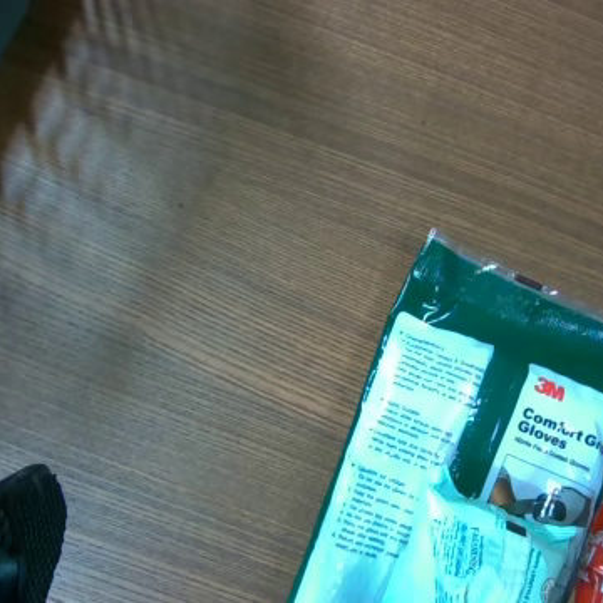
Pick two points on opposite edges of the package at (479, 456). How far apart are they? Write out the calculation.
Real span ~ 12.7 cm
Edges: (358, 414), (599, 499)
Apparent span = sqrt((599 - 358)**2 + (499 - 414)**2) = 256 px
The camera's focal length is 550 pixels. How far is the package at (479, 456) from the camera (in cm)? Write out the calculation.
Distance from the camera = focal length * real span / apparent span = 550 * 12.7 / 256 = 27.3 cm
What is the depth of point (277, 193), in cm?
29.3
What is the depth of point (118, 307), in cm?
27.5
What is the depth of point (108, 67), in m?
0.298
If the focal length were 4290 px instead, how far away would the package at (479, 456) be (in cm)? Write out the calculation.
Distance from the camera = focal length * real span / apparent span = 4290 * 12.7 / 256 = 212.8 cm
